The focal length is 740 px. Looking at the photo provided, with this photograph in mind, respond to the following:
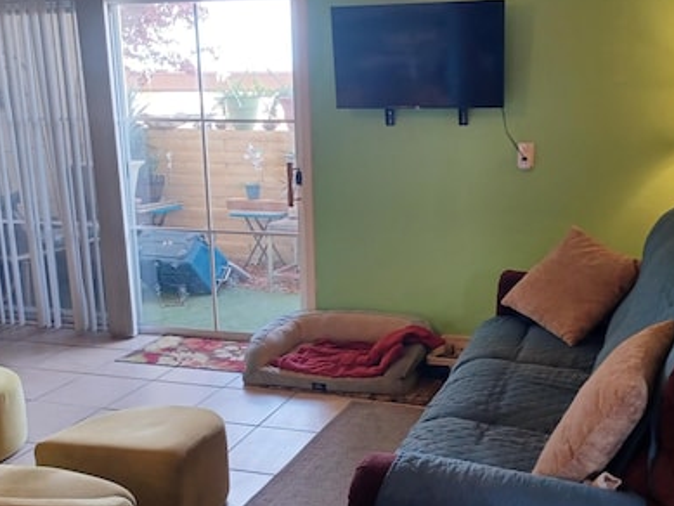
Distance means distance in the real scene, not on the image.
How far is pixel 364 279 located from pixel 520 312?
1170mm

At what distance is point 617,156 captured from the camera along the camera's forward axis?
140 inches

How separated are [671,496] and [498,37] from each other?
2632 mm

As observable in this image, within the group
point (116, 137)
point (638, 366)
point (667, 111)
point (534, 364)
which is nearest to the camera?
point (638, 366)

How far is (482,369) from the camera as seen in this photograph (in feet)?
8.75

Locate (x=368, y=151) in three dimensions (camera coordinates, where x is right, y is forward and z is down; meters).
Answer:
(0.17, 4.00, -0.55)

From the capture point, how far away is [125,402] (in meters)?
3.67

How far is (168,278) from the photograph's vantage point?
4.69 m

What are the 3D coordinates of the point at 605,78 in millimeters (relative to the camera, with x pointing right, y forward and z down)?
(1309, 3508, -848)

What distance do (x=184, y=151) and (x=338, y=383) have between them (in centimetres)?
170

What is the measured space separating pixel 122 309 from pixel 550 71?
9.43ft

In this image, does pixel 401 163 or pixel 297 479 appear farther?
pixel 401 163

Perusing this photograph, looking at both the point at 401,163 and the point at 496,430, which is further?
the point at 401,163

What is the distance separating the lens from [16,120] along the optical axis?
4641mm

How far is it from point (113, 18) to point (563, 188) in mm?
2721

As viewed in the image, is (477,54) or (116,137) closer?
(477,54)

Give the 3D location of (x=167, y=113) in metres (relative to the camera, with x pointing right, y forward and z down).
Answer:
(-0.98, 4.37, -0.81)

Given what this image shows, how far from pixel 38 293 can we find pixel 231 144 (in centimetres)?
165

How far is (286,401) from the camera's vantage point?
3622 mm

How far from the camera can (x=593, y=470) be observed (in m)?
1.56

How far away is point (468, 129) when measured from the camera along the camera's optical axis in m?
3.77

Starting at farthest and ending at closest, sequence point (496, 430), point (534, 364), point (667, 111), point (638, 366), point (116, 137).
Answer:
point (116, 137) > point (667, 111) > point (534, 364) > point (496, 430) > point (638, 366)

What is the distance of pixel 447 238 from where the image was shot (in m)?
3.93
